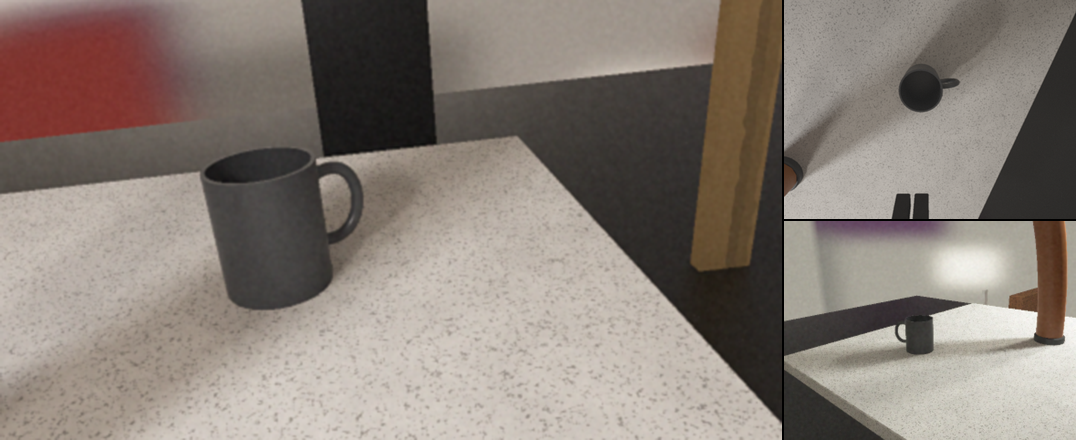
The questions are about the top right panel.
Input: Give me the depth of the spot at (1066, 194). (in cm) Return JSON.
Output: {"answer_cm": 170.0}
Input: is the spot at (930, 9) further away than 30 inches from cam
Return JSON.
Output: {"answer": false}
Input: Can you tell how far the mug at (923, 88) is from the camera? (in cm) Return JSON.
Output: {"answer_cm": 48.8}
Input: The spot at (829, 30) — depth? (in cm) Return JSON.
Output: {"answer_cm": 45.2}
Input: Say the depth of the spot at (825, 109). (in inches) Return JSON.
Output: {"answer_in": 19.7}
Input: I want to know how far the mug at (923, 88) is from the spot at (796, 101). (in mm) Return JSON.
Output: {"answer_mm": 284}
